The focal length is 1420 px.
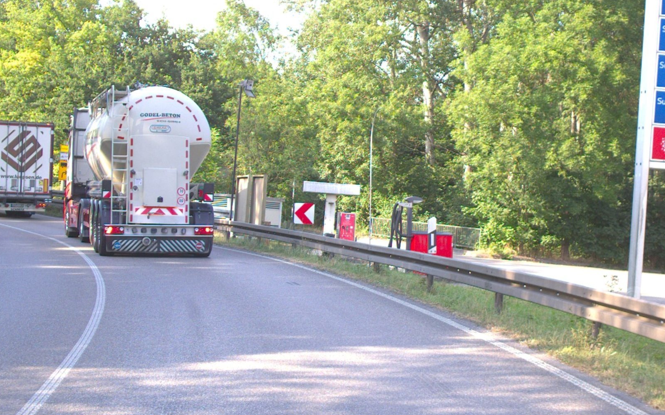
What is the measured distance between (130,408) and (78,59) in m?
67.2

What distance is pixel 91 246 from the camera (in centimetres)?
3473

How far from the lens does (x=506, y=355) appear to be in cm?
1352

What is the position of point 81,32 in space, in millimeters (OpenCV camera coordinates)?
(-14142, -9822, 79825)

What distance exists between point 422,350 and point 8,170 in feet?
149

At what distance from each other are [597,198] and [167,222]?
3440 centimetres

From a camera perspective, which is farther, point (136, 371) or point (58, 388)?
point (136, 371)

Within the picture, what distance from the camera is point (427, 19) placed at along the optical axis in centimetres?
7004

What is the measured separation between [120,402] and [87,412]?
43cm

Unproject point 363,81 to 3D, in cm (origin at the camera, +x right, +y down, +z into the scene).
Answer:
(160, -635, 7177)

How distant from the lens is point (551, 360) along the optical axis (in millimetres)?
13180

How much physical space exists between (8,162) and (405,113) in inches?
828

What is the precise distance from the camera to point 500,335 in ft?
50.8

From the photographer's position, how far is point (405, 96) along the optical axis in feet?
232

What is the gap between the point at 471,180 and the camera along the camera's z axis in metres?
71.6

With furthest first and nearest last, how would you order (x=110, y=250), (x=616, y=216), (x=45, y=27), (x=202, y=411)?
1. (x=45, y=27)
2. (x=616, y=216)
3. (x=110, y=250)
4. (x=202, y=411)

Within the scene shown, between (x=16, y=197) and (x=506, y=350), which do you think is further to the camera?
(x=16, y=197)

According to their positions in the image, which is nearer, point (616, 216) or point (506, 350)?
point (506, 350)

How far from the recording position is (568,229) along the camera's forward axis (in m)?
62.0

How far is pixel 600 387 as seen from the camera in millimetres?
11415

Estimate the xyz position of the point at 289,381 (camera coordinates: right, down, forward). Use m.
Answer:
(-0.35, 1.41, 11.51)

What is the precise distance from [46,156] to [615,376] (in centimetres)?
4830

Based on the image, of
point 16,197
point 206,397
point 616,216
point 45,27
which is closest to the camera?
point 206,397
